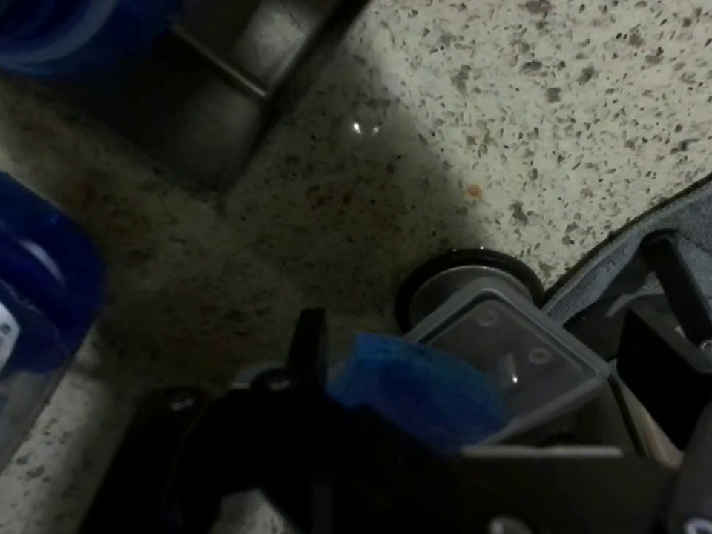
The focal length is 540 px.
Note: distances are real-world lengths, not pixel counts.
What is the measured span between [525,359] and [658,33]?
146mm

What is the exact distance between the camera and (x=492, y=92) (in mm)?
238

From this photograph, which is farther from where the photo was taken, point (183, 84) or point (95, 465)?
point (95, 465)

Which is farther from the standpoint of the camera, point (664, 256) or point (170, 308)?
point (170, 308)

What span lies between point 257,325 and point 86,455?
11.7 cm

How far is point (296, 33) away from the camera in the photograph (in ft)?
0.75

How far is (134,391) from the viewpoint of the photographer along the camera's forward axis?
0.34 metres

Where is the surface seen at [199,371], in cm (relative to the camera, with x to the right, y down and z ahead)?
(-10.6, 7.1, 37.1)

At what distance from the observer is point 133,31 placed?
14.2 centimetres

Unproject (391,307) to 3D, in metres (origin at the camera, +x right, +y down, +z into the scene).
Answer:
(0.021, 0.024, 0.322)

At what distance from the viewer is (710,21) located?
0.21 m

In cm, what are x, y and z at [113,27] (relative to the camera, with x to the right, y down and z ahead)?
(-5.9, -5.9, 13.5)

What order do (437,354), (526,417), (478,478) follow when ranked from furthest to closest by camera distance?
(526,417)
(437,354)
(478,478)

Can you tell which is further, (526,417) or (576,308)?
(576,308)

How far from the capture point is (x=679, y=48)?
221mm

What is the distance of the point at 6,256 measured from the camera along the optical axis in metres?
0.25

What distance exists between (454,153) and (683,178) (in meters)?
0.11

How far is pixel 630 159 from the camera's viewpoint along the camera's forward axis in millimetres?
253

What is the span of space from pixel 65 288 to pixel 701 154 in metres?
0.31

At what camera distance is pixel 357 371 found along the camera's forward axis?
0.22 m

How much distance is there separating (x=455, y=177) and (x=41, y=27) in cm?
18.5

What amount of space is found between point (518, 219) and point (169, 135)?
0.18 m

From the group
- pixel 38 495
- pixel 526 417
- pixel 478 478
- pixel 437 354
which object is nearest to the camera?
pixel 478 478
